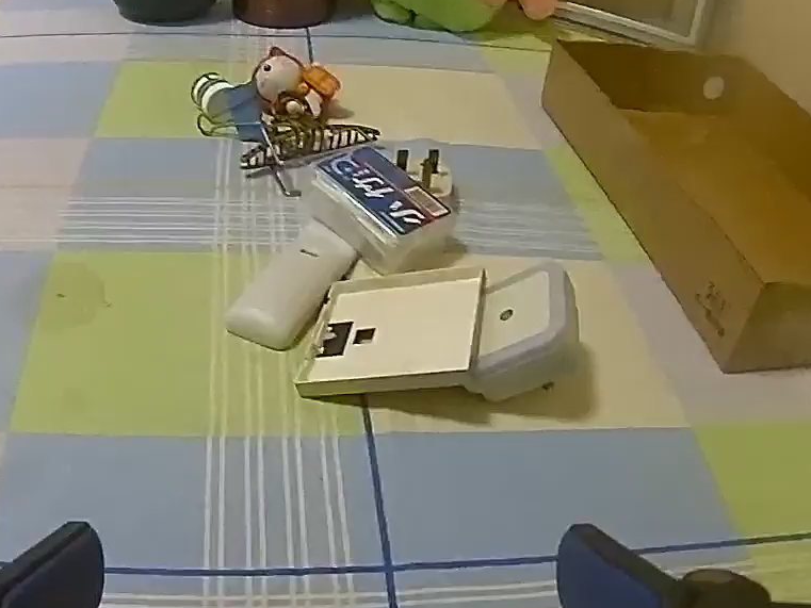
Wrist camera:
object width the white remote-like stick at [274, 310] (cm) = 4.0
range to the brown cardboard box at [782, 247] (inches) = 20.8
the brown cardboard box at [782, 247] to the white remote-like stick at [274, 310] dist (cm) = 38.6
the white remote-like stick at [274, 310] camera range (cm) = 42.5
